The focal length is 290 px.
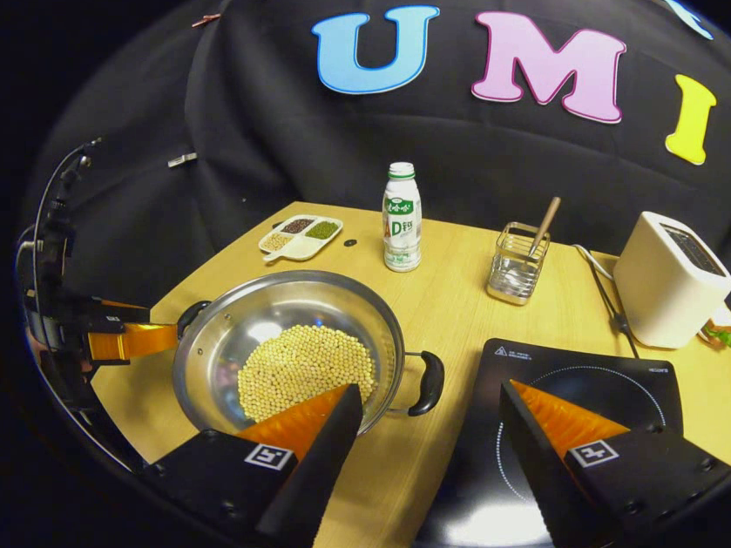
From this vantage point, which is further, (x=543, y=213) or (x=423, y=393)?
(x=543, y=213)

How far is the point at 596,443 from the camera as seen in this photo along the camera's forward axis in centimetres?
5.4

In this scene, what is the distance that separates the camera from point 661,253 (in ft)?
0.760

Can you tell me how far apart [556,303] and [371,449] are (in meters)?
0.378

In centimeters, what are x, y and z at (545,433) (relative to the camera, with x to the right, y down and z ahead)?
(6.5, 7.3, 7.6)

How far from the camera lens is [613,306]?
34.6 centimetres

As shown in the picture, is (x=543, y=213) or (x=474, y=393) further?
(x=543, y=213)

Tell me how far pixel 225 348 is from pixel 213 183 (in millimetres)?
689

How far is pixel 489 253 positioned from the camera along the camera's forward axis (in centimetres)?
52.5

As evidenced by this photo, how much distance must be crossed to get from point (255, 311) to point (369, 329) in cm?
16.3

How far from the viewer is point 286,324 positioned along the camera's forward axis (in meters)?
0.378

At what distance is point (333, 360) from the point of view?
33.1cm

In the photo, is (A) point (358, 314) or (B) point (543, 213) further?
(B) point (543, 213)

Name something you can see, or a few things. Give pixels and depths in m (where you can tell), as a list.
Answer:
- toaster (668, 292): 0.207 m
- glass holder (514, 276)
- bottle (402, 229): 0.447 m

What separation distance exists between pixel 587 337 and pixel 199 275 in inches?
29.60

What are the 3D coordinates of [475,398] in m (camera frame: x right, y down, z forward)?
(0.098, 0.137, 0.229)

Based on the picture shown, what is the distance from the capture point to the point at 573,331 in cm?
32.8

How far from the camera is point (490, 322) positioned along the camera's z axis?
37.5 centimetres
